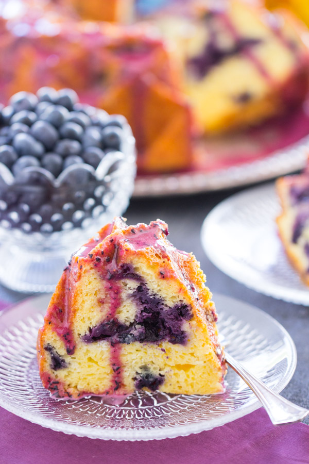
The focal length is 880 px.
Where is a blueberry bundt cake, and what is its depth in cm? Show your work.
Pixel: (130, 320)
Edges: (37, 342), (210, 300)
Apparent span = √((210 − 37)² + (342 − 300)²) = 178 px
Real span ≈ 8.8 cm
Distance from the camera = focal length × real span ÷ apparent span = 880 × 8.8 ÷ 178 = 43.5 cm
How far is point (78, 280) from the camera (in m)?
0.426
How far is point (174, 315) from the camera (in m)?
0.430
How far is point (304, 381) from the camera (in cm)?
46.6
